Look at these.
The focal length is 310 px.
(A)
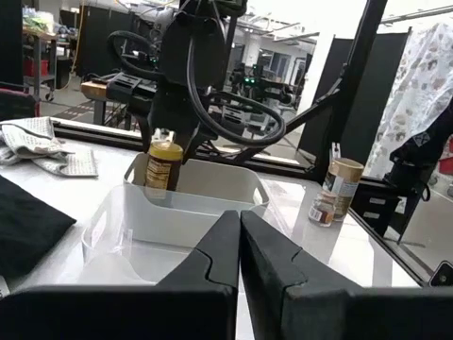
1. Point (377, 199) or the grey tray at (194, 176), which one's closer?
The grey tray at (194, 176), it seems.
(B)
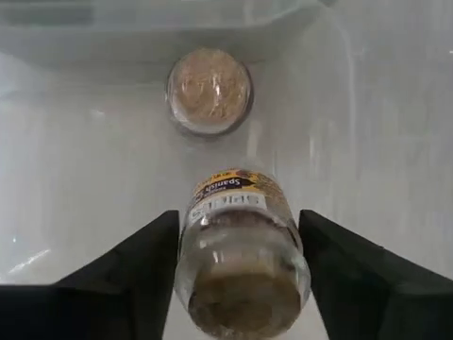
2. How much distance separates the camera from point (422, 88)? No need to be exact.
20 cm, roughly.
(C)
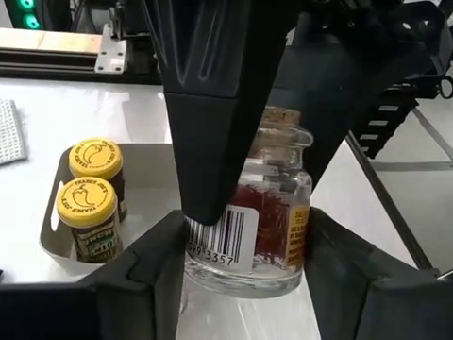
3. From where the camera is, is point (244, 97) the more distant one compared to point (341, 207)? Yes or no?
No
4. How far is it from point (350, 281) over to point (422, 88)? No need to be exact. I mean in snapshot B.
Just about 17 cm.
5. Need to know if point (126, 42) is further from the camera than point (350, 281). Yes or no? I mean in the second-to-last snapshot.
Yes
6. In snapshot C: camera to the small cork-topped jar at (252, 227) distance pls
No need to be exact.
It's roughly 8 cm from the lens.
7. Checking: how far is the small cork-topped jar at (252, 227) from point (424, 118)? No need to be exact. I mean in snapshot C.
Approximately 246 cm.
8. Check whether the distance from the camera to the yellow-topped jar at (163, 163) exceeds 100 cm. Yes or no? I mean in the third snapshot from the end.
No
